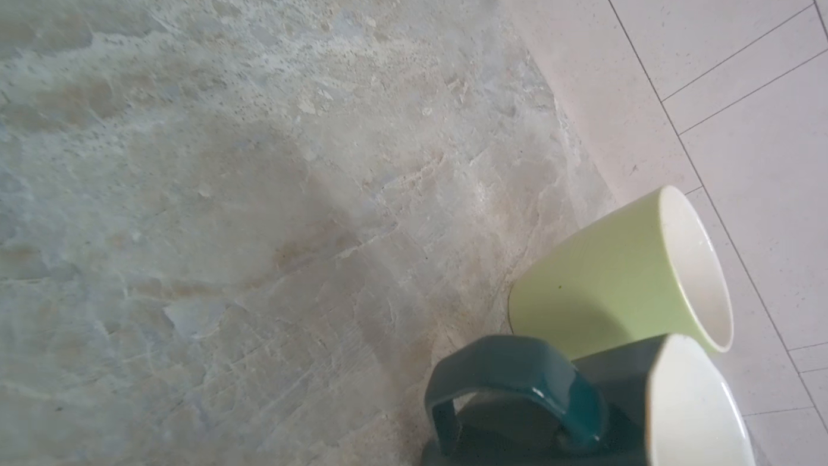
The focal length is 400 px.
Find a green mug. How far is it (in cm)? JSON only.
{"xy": [627, 283], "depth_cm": 18.9}
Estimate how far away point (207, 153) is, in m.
0.158
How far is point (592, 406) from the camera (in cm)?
10.2
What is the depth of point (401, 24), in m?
0.263
